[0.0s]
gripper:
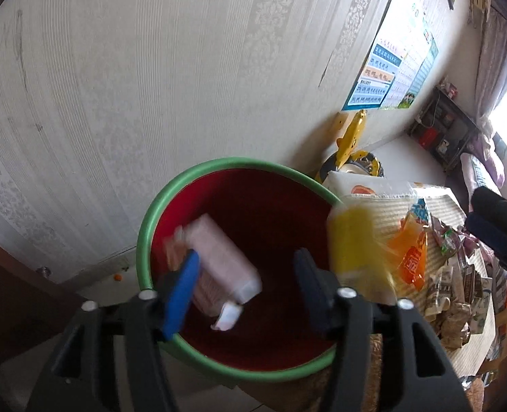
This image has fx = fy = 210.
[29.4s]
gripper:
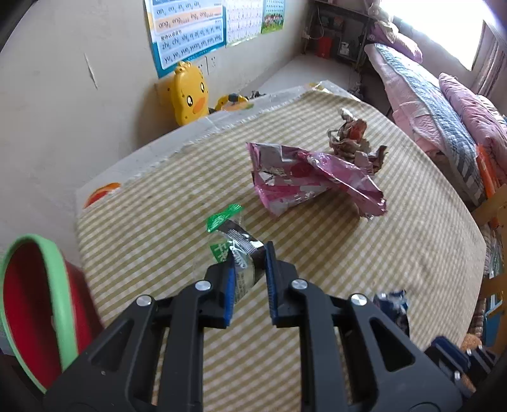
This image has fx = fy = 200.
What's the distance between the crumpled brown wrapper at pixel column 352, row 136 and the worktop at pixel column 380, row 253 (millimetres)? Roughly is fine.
Roughly 133 millimeters.
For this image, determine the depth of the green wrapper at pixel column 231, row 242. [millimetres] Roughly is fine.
Roughly 107 millimeters.
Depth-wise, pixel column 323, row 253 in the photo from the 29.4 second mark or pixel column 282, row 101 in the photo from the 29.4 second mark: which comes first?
Pixel column 323, row 253 in the photo from the 29.4 second mark.
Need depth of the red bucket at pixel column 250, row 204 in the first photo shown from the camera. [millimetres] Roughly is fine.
Roughly 297 millimeters.
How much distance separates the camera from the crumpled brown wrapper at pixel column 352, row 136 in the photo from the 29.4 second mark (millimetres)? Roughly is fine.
Roughly 192 millimeters.
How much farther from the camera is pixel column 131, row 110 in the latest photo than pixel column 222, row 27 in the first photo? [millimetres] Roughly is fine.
205 millimeters.
